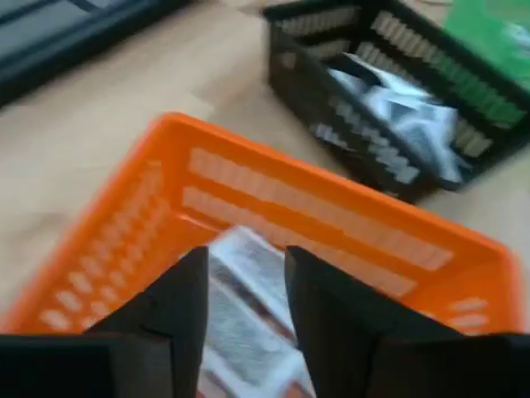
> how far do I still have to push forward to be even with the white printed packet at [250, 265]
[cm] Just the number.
4.5
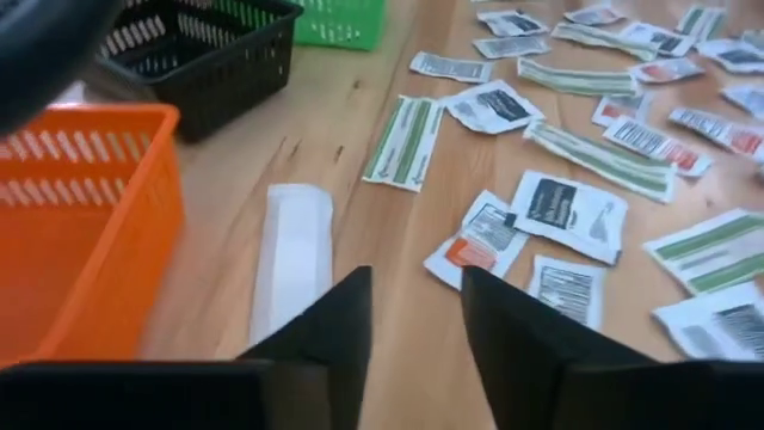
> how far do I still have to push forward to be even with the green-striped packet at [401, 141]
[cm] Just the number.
15.2
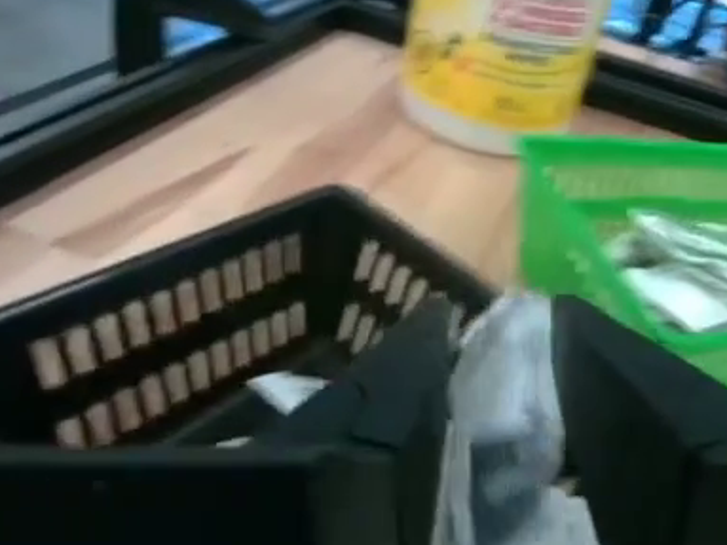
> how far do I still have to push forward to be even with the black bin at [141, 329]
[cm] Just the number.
4.3
